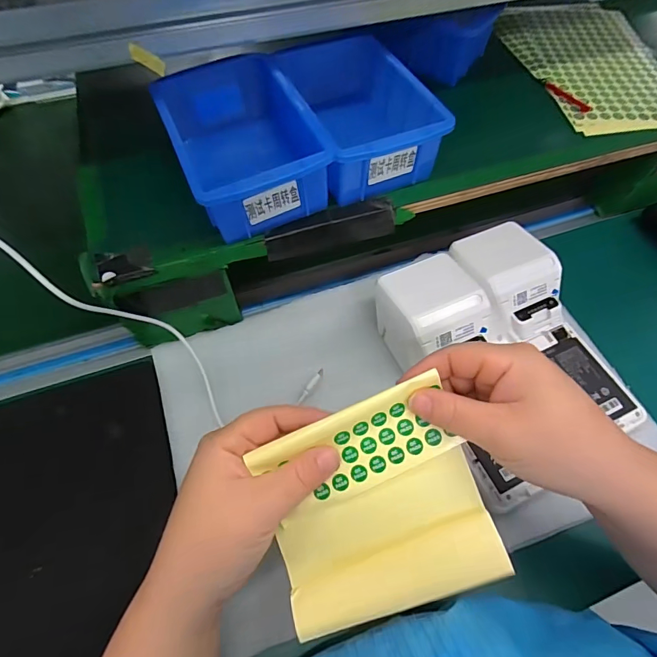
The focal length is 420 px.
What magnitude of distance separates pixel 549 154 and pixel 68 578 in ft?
1.71

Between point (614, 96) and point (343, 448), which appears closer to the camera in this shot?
point (343, 448)

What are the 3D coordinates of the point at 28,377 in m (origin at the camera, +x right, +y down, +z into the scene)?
(-0.263, 0.043, 0.366)

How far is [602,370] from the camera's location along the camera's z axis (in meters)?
0.36

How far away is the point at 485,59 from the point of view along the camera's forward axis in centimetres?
45.5

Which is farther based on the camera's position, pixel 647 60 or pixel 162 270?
pixel 647 60

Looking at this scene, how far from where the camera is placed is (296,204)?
30.2 centimetres

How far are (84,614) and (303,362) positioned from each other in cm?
23.7

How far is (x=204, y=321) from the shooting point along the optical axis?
14.57 inches

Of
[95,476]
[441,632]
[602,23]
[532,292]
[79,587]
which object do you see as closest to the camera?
[441,632]

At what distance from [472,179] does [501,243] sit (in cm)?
8.9

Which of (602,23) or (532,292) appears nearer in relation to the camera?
(532,292)

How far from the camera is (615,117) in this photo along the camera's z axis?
38.8 centimetres

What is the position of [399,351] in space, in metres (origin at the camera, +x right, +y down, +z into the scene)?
(0.061, 0.019, 0.359)

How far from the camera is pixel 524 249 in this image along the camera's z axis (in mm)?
368

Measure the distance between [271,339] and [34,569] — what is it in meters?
0.24

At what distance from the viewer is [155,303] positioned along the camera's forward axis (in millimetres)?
329

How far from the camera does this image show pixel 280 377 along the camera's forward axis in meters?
0.37

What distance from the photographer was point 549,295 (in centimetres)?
36.3

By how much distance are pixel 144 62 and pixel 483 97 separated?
0.33m

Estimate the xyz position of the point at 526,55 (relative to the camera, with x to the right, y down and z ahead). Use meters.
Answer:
(0.212, -0.291, 0.446)

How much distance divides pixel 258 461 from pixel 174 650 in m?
0.10

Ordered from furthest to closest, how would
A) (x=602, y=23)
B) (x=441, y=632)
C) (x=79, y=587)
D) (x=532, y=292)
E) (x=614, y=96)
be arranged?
(x=602, y=23) → (x=614, y=96) → (x=532, y=292) → (x=79, y=587) → (x=441, y=632)
